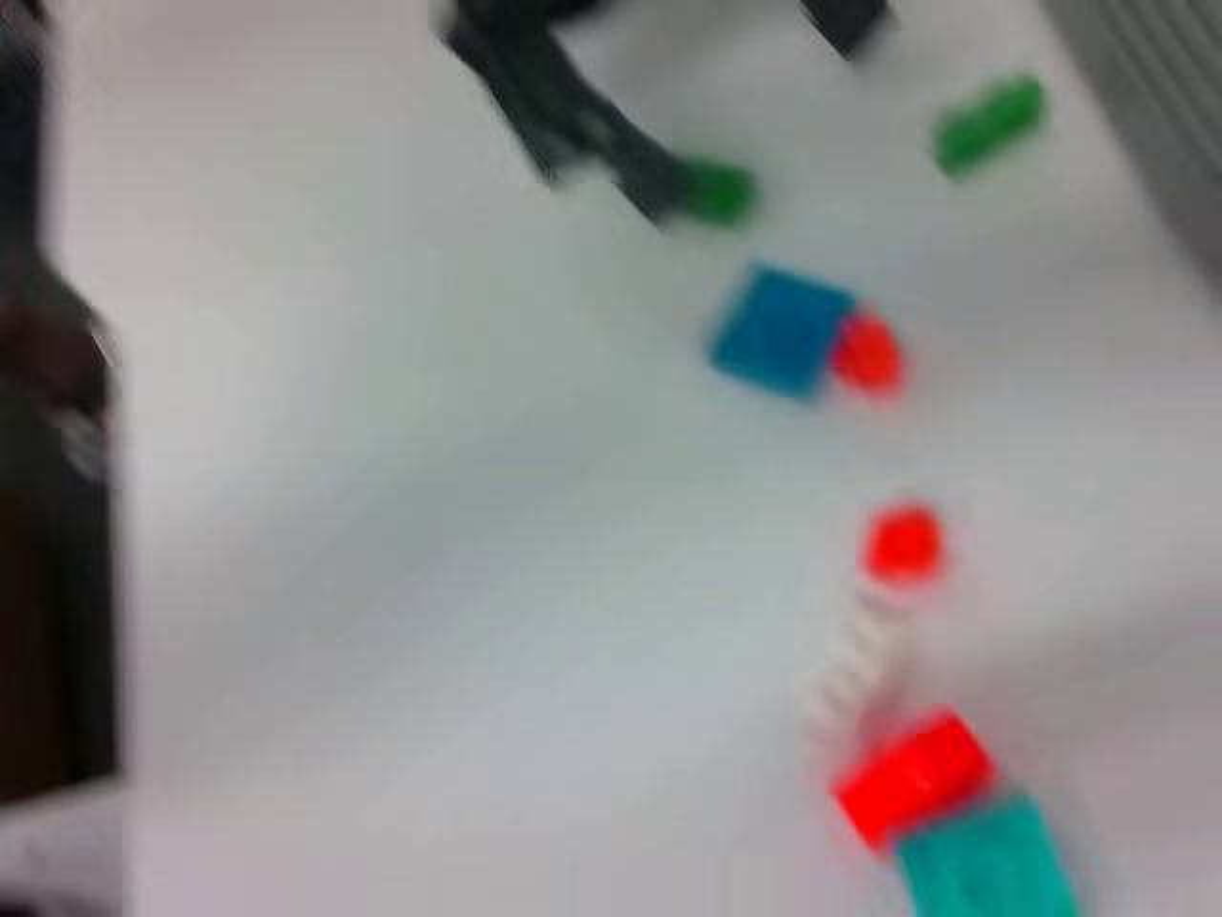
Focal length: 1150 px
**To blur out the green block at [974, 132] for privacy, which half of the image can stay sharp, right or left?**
left

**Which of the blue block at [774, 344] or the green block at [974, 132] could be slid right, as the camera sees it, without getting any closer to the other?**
the green block

